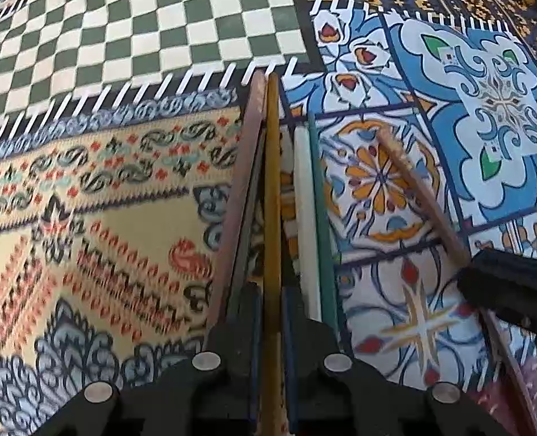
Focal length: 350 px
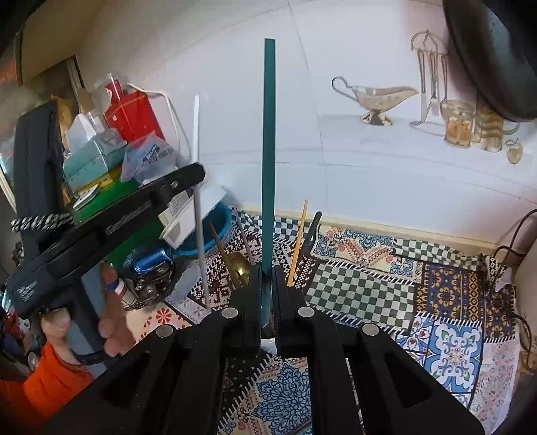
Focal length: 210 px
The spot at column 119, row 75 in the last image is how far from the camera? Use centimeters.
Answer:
38.6
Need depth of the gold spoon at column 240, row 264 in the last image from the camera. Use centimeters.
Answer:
27.6
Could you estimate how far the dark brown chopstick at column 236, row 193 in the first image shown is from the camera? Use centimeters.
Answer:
13.6
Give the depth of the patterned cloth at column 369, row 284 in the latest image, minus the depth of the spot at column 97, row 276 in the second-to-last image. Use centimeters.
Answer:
20.3
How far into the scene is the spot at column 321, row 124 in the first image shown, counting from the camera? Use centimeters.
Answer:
14.8
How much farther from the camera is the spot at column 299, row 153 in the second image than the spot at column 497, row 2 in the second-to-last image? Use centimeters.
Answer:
16.8
